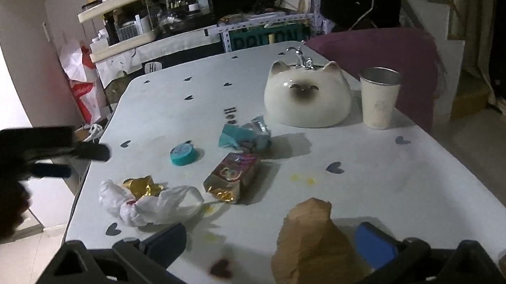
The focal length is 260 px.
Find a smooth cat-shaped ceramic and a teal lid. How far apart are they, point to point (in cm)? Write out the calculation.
Smooth cat-shaped ceramic: at (300, 96), depth ≈ 46.8 cm
Teal lid: at (182, 154), depth ≈ 45.6 cm
Gap in the image plane ≈ 23.6 cm
Depth gap = 46.8 - 45.6 = 1.2 cm
Straight-line distance = sqrt(gap in the image plane^2 + depth gap^2) = sqrt(23.6^2 + 1.2^2) = 23.6 cm
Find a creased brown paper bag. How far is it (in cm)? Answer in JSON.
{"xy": [314, 259], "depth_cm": 24.1}
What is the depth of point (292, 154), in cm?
44.7
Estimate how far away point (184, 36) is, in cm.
100.1
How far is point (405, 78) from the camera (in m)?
1.15
